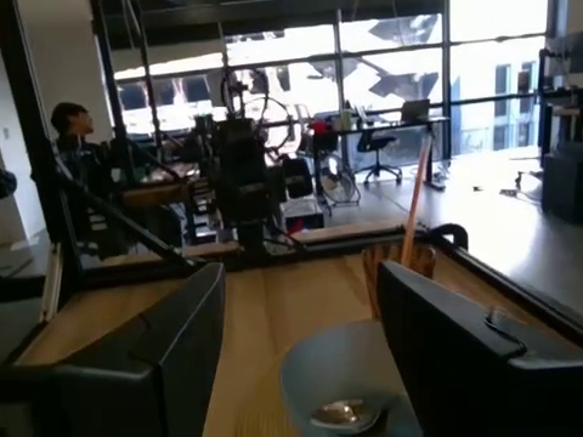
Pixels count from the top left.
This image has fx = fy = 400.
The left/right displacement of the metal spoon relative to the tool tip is 6 centimetres right.
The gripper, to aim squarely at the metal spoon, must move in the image down.
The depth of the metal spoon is 38 centimetres.
